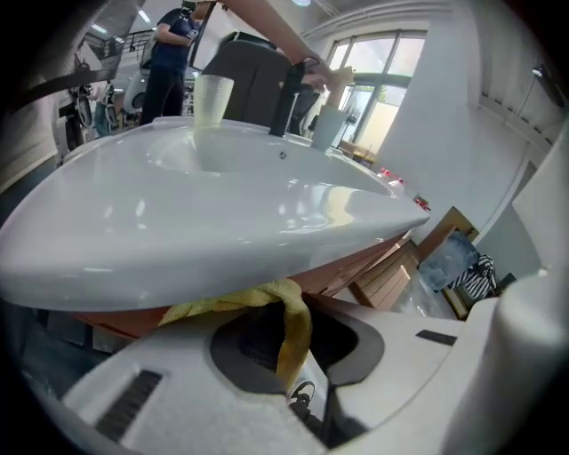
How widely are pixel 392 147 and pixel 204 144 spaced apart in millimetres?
3077

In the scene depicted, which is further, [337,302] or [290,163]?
[290,163]

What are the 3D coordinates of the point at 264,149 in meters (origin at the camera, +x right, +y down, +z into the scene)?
(-0.051, -0.169, 0.264)

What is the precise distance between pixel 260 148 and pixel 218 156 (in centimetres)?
9.3

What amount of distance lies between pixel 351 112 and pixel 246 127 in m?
4.053

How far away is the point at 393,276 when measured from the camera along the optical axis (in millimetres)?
1048

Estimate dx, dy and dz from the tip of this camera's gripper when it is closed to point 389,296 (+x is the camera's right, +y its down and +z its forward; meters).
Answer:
(0.815, 0.504, 0.757)

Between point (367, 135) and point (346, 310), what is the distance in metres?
3.698

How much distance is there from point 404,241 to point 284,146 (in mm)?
1999

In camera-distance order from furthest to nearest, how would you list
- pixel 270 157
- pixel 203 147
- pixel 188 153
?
pixel 270 157
pixel 203 147
pixel 188 153

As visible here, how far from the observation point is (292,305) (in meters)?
0.081

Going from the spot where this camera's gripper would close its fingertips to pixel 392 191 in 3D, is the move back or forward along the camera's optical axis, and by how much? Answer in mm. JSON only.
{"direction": "forward", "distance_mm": 136}

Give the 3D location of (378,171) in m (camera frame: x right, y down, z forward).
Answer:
(1.792, -1.131, 2.270)

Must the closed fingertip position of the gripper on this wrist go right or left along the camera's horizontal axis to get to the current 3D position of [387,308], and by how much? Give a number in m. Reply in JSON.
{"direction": "right", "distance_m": 0.727}

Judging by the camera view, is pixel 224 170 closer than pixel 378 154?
Yes

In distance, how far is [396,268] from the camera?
45.68 inches

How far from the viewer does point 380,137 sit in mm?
2208

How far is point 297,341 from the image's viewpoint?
0.263ft

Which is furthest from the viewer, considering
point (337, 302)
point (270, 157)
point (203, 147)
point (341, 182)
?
point (341, 182)

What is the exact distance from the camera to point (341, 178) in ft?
1.118

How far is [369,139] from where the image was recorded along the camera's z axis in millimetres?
2454

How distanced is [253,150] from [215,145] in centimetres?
7.8

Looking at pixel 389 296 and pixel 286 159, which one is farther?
pixel 389 296

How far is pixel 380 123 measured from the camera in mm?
2133

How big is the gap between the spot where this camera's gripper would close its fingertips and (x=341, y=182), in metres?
0.318

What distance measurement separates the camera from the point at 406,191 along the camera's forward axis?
187.9 centimetres

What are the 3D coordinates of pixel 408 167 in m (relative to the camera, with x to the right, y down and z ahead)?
(2.117, -1.064, 1.778)
